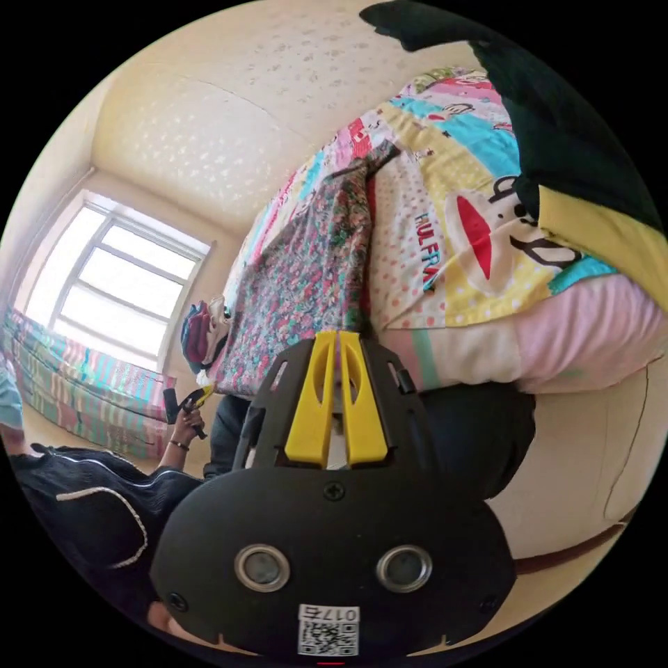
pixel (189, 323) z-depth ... 29.9 inches
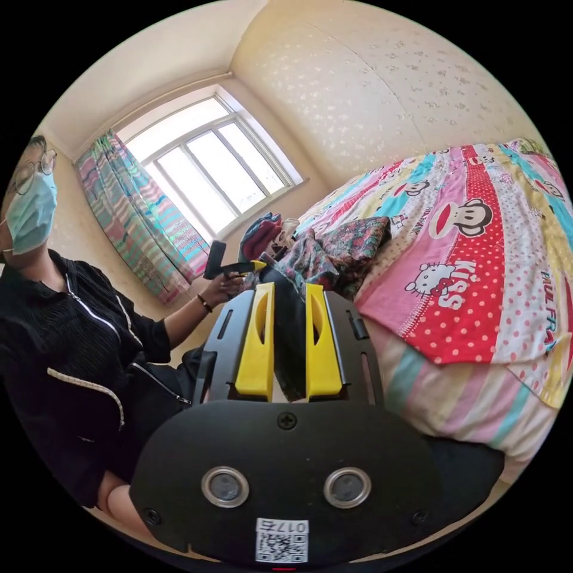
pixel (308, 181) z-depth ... 71.9 inches
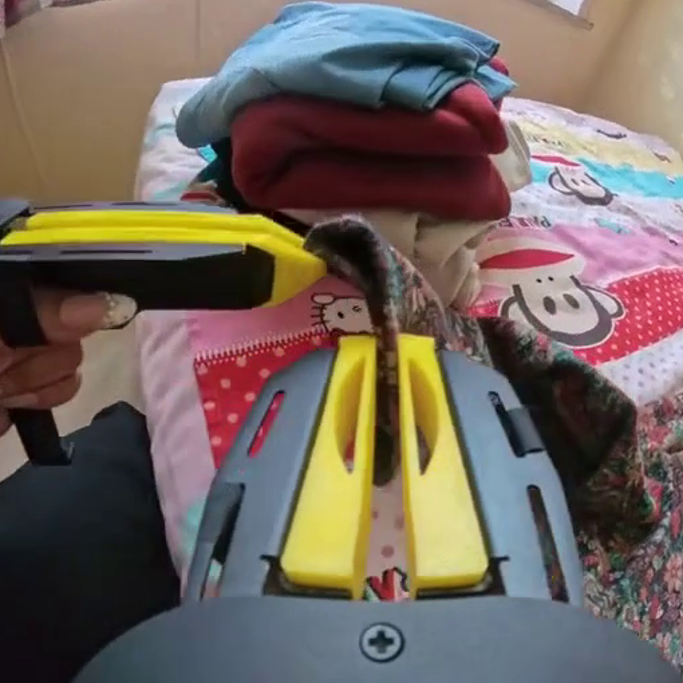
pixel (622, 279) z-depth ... 14.6 inches
